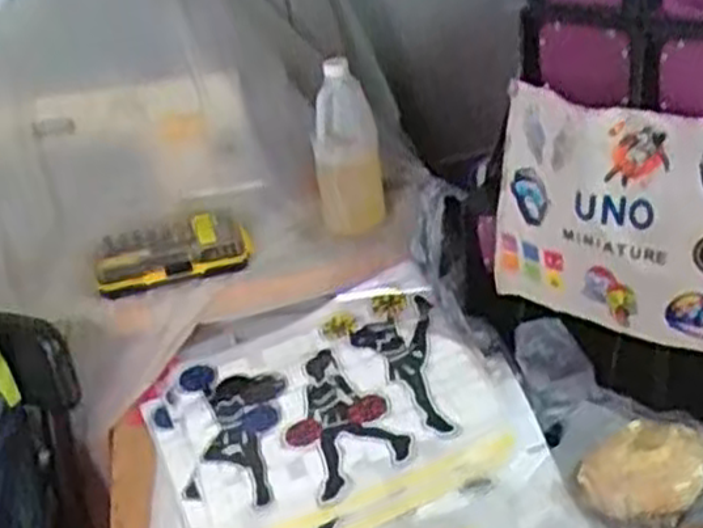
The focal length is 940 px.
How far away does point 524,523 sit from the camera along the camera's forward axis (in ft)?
3.13

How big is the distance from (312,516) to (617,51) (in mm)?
568

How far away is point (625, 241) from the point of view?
0.97 metres

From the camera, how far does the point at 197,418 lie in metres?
1.18

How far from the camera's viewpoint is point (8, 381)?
45.10 inches

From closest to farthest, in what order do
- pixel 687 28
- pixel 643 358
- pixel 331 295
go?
pixel 687 28 → pixel 643 358 → pixel 331 295

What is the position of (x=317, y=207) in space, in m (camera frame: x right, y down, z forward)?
(-0.047, -0.078, 1.328)

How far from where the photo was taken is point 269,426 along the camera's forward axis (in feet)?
3.69

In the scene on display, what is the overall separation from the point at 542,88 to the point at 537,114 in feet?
0.09

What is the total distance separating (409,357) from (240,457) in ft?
0.79

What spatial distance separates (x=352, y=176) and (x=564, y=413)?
430 mm

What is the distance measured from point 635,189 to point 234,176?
0.58 meters

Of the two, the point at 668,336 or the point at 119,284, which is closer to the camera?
the point at 668,336

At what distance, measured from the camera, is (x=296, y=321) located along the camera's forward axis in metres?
1.28

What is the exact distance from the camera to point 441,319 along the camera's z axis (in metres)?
1.18

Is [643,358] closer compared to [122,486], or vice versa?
[643,358]

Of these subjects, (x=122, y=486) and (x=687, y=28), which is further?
(x=122, y=486)

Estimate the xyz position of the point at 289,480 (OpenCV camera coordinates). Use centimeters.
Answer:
(-6.9, 24.3, 105.8)

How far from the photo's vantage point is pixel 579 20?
920mm

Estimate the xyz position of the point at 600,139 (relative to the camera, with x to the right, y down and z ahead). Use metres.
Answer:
(0.247, -0.123, 0.930)

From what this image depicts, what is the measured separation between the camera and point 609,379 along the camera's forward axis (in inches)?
42.64

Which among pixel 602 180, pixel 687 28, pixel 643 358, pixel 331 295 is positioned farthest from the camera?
pixel 331 295

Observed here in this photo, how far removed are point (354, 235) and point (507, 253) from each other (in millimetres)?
312
